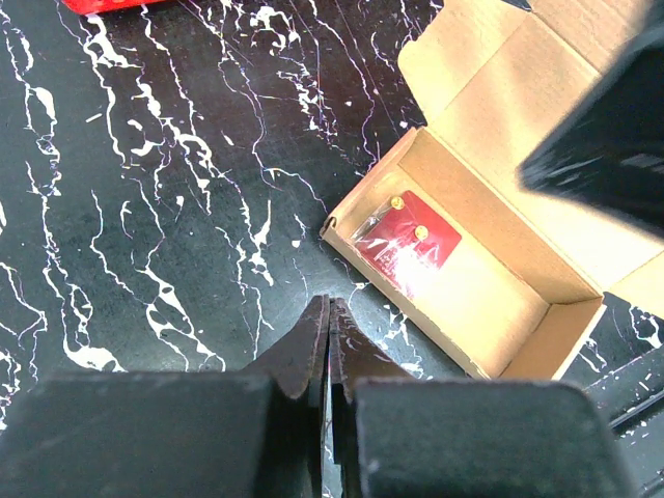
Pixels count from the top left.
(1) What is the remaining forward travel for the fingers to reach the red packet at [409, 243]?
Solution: Approx. 0.128 meters
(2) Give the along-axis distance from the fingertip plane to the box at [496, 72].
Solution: Approx. 0.176 meters
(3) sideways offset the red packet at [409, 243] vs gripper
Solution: Right by 0.060 meters
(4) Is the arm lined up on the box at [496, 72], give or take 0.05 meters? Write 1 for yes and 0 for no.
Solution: 0
